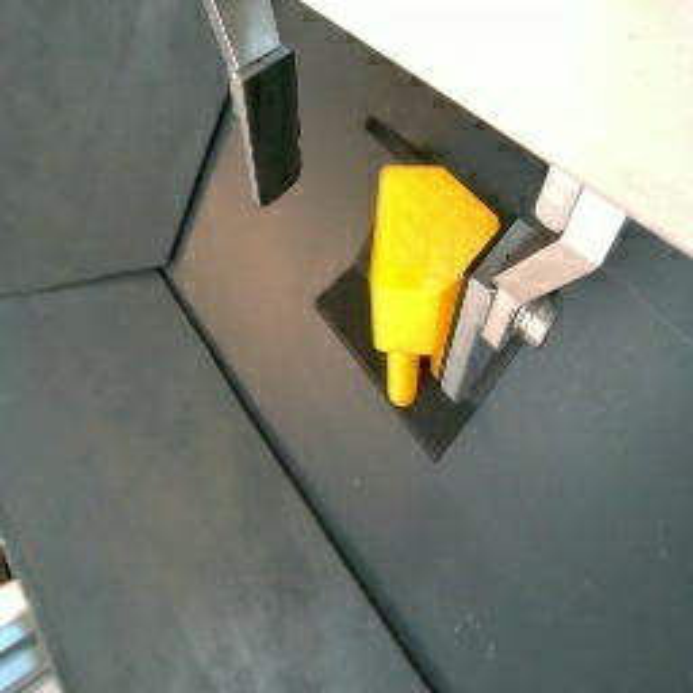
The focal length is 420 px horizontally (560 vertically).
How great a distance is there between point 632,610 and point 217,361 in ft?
1.163

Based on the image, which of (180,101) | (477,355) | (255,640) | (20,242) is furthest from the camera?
(20,242)

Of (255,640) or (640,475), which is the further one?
(255,640)

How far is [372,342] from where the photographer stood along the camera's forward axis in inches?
11.69

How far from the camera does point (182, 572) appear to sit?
0.342 metres

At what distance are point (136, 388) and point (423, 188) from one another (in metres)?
0.309

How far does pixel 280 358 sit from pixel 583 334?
23.4 centimetres

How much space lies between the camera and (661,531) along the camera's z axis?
242mm

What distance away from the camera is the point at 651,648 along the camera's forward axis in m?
0.250

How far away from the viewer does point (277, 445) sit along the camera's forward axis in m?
0.385

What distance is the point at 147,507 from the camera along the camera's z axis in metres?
0.359

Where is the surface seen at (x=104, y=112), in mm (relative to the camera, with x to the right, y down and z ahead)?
(-206, -155, 368)

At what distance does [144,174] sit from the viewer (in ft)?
1.288

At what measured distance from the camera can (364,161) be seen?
317 mm

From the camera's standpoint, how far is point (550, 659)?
28.0 cm

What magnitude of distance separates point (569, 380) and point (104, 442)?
1.233 feet

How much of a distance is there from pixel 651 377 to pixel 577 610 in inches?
4.73

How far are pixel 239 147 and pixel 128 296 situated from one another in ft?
0.550

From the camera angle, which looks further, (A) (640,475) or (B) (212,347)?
(B) (212,347)

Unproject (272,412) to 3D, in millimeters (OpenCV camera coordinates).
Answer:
(-61, 45, 385)

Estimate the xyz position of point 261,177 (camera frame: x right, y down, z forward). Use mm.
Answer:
(-28, -46, 153)

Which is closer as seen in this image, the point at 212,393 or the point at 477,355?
the point at 477,355

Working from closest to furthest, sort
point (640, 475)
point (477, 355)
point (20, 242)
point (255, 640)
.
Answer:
point (477, 355), point (640, 475), point (255, 640), point (20, 242)
